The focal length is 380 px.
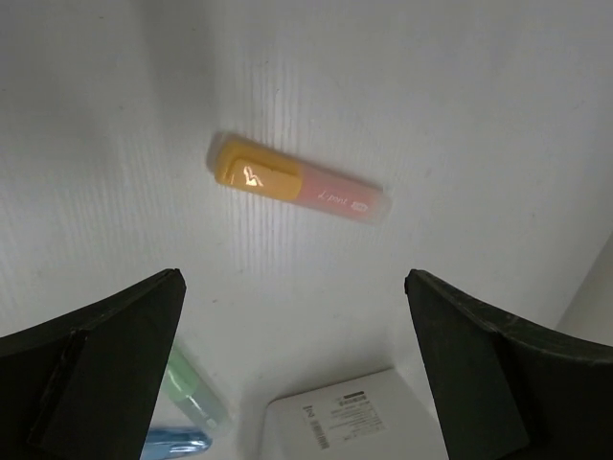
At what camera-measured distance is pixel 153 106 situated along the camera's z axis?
0.171m

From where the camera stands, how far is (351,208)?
0.234m

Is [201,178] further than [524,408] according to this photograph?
Yes

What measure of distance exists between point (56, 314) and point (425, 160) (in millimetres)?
243

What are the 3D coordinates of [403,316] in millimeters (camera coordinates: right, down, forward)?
(87, 75, 343)

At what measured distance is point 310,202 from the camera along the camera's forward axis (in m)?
0.219

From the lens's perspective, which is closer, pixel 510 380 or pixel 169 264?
pixel 510 380

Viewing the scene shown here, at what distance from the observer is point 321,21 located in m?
0.181

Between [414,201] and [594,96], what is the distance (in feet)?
0.563

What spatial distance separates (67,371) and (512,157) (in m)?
0.311

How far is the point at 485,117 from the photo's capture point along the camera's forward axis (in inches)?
10.08

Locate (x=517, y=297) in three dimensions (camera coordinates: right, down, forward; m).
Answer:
(0.233, 0.070, 0.416)

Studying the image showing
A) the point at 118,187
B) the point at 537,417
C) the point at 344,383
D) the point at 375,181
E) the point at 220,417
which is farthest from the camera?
the point at 344,383

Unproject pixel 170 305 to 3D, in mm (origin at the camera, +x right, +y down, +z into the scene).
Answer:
(-51, 25, 136)

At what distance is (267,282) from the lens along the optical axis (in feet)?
0.834

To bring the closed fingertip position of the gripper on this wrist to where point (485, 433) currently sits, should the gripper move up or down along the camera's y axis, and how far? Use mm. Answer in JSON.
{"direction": "down", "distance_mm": 30}

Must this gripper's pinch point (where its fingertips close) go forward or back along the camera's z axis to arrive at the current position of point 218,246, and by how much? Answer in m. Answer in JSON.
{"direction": "forward", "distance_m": 0.075}

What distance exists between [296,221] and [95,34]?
138mm

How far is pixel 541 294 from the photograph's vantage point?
436 mm

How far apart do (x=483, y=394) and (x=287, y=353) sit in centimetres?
23.1

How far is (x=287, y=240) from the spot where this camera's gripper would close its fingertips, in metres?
0.094

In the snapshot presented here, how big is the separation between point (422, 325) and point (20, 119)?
0.180 meters

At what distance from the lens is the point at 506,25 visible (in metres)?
0.224

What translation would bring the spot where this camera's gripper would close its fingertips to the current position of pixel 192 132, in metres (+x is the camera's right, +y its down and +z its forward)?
(-0.052, -0.067, 0.034)

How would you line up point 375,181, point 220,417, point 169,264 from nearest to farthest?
point 169,264 < point 375,181 < point 220,417

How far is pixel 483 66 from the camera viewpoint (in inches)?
9.19
